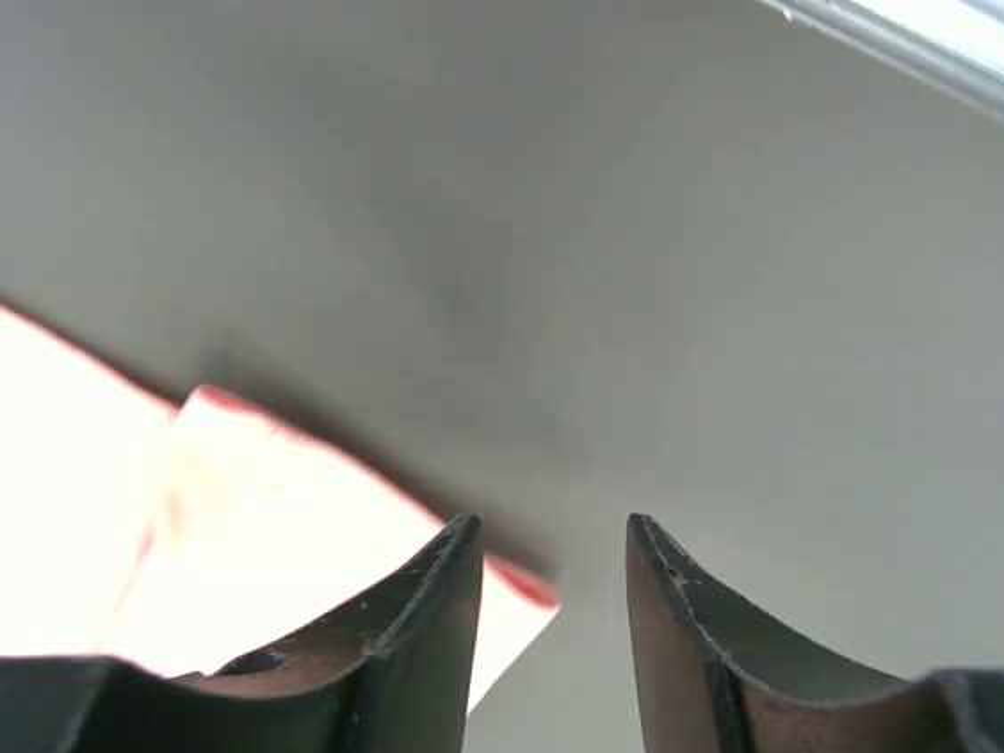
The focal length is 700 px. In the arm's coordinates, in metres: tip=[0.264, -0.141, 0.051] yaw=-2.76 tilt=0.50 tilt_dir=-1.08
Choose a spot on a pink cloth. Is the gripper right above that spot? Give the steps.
Pink cloth: at (175, 538)
Where the gripper would land: (562, 455)
Gap right in the image ≈ -0.110 m
Gap up in the image ≈ -0.029 m
Image right, in the arm's axes = (cos(yaw), sin(yaw)) = (cos(-2.76), sin(-2.76)) = (-0.928, -0.372)
Image up, in the arm's axes = (-sin(yaw), cos(yaw)) = (0.372, -0.928)
Move = gap right × image right + gap up × image up = -0.110 × (-0.928, -0.372) + (-0.029) × (0.372, -0.928) = (0.091, 0.068) m
Target = tip + move = (0.264, -0.141) + (0.091, 0.068) = (0.355, -0.073) m
Distance to move = √(0.091² + 0.068²) = 0.114 m
Lined up (within 0.02 m)? 0.114 ≥ 0.02, so no
